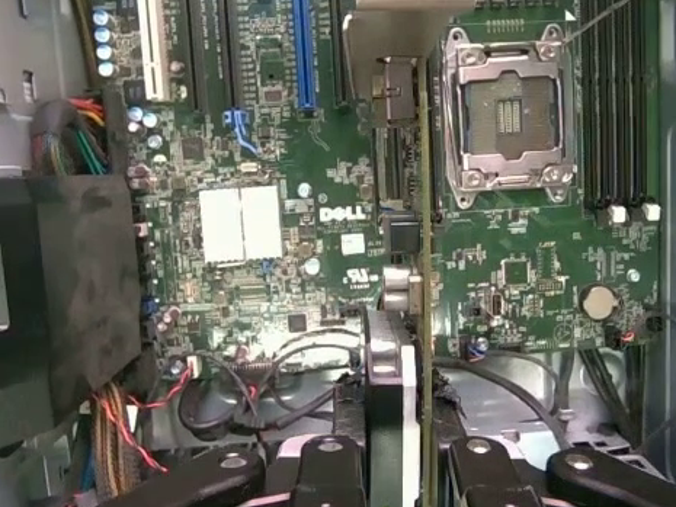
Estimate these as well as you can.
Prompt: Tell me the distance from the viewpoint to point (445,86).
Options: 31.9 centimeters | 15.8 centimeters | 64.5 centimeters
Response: 31.9 centimeters

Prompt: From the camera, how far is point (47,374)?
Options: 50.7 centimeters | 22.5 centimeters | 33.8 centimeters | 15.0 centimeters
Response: 22.5 centimeters

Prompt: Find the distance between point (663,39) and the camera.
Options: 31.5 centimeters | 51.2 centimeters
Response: 31.5 centimeters

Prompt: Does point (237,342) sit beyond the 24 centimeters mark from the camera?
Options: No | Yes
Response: Yes

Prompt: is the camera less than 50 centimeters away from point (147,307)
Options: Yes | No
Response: Yes

